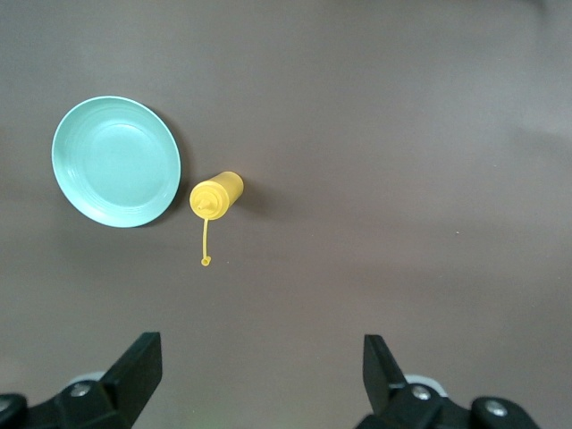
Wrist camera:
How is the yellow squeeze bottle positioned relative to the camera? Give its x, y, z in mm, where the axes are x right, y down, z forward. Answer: [-85, -25, 404]
